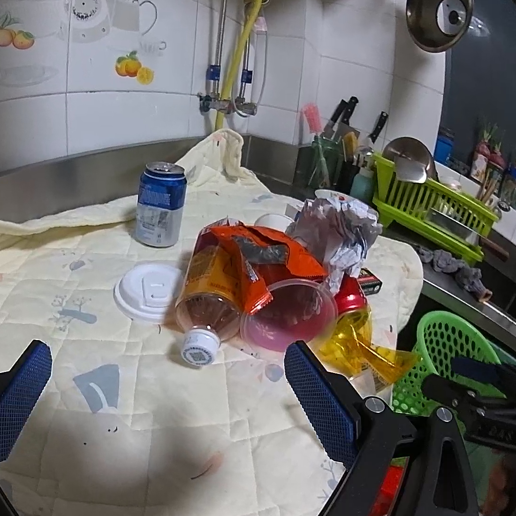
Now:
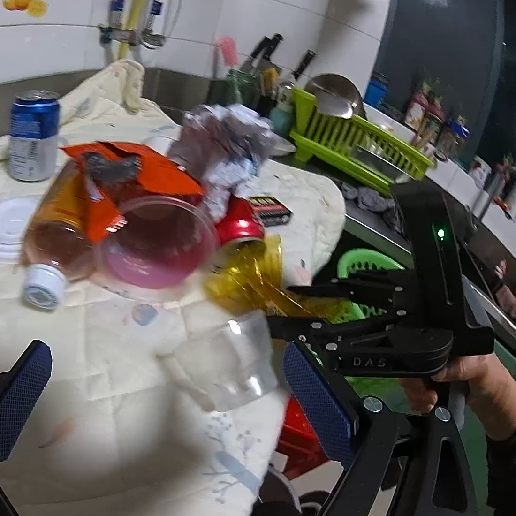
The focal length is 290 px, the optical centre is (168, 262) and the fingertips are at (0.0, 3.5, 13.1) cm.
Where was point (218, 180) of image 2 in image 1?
[337, 263]
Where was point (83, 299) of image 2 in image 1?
[223, 359]
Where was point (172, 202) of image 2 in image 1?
[307, 283]
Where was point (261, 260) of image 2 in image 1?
[363, 327]
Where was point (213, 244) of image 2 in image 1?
[333, 317]
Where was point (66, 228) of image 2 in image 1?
[220, 299]
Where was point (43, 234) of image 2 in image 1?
[198, 303]
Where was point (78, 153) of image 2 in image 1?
[226, 235]
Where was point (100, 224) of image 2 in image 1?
[254, 300]
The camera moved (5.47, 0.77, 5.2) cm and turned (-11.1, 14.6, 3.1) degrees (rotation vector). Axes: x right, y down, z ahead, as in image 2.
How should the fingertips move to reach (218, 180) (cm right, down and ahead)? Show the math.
In image 1: (337, 263)
Lens distortion: too large to triangulate
Depth by eye ≈ 21.9 cm
Right of the camera ≈ 4.0 cm
Down from the camera ≈ -6.4 cm
From the fingertips = (right, down, depth) − fingertips = (4.0, -6.4, 21.9) − (0.0, 3.5, 13.1) = (4.0, -9.9, 8.8) cm
Would the fingertips close on that exact spot? no
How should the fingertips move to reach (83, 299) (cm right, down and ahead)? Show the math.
In image 1: (223, 359)
Lens distortion: too large to triangulate
Depth by eye ≈ 22.3 cm
Right of the camera ≈ -6.8 cm
Down from the camera ≈ 3.0 cm
From the fingertips = (right, down, depth) − fingertips = (-6.8, 3.0, 22.3) − (0.0, 3.5, 13.1) = (-6.8, -0.5, 9.2) cm
Would the fingertips close on that exact spot? no
